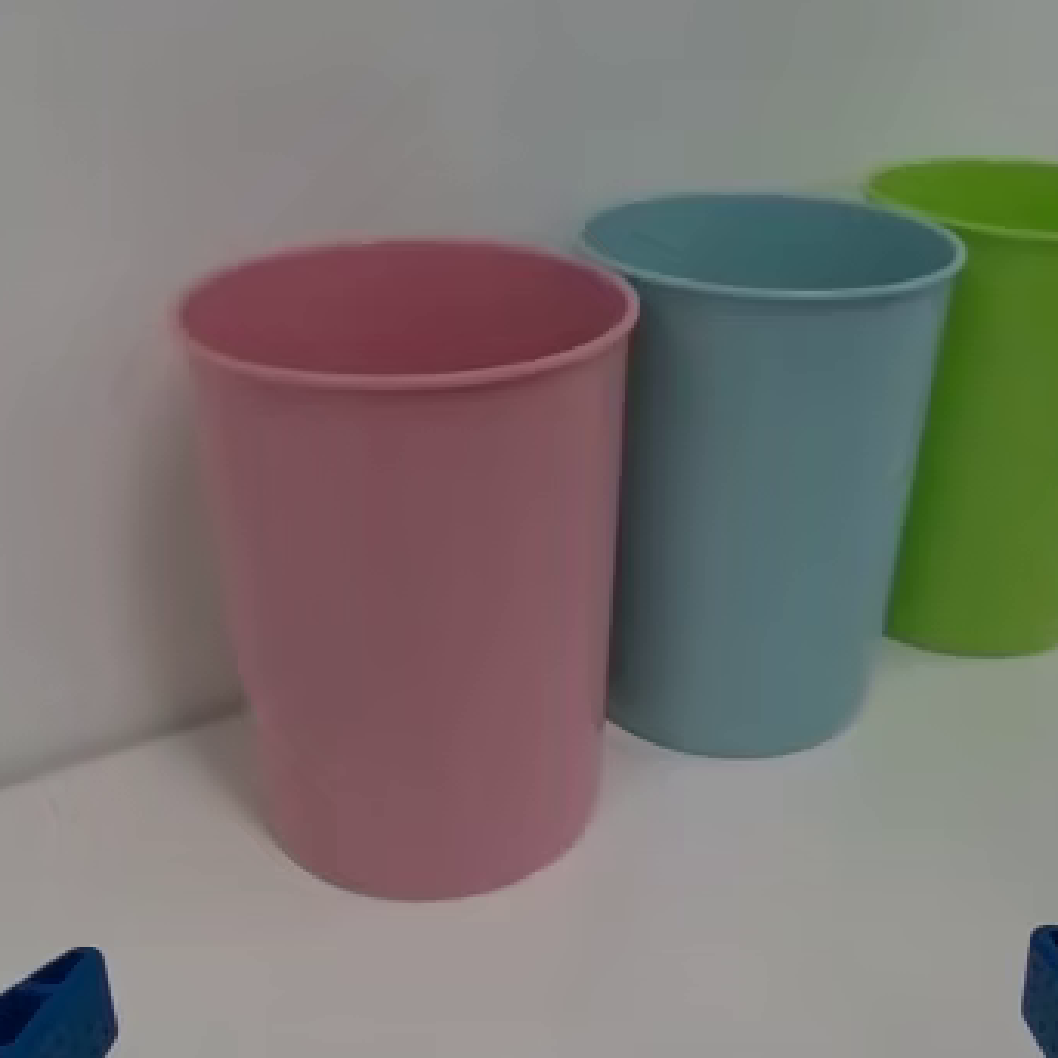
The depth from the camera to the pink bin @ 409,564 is 16.0 inches.
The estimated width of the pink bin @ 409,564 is 5.7 inches.
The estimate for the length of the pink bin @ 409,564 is 10.5 inches.
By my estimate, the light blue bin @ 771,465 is 19.2 inches from the camera.
